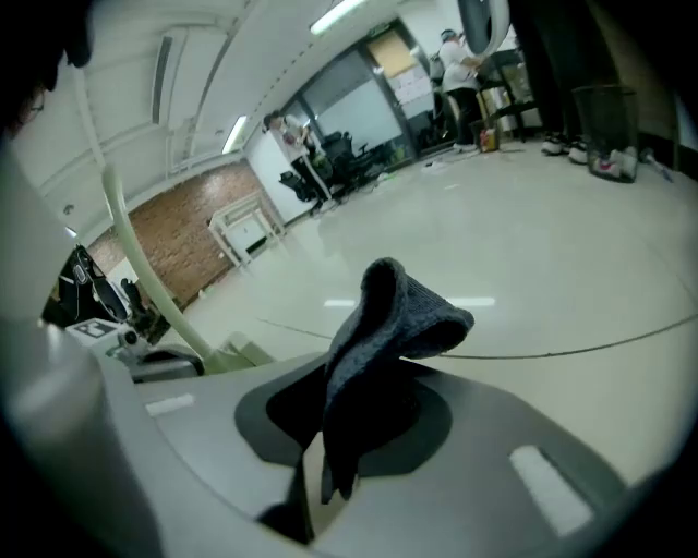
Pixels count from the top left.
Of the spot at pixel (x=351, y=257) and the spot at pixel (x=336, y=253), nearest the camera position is the spot at pixel (x=351, y=257).
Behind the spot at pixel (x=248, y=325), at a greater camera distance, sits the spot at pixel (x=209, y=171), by 260 centimetres.
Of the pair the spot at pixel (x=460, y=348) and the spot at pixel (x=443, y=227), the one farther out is the spot at pixel (x=443, y=227).
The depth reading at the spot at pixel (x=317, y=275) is 49 centimetres.
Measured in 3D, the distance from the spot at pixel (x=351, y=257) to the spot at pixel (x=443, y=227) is 26 centimetres.
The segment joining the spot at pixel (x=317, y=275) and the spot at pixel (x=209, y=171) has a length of 502 centimetres.
